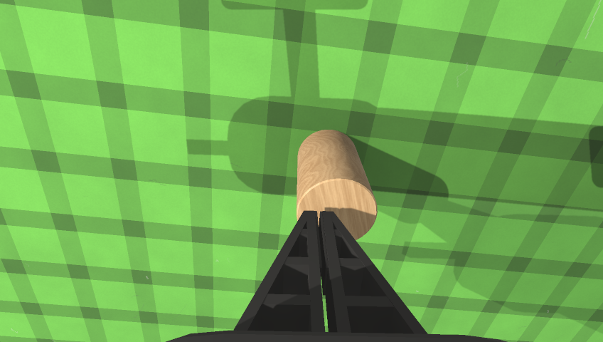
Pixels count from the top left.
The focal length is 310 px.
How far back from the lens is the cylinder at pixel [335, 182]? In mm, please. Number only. 124
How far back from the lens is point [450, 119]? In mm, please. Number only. 170
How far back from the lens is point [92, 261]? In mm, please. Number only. 218
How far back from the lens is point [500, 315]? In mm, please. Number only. 245
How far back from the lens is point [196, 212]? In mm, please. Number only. 199
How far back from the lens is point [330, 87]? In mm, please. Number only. 162
